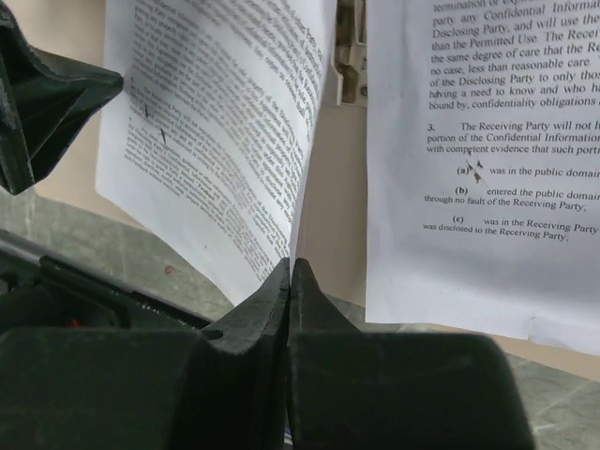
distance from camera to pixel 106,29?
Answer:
21.3 cm, roughly.
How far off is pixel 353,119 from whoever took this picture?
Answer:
The camera is 16.7 cm from pixel 353,119.
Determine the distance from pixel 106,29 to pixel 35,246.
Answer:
Around 24.1 cm.
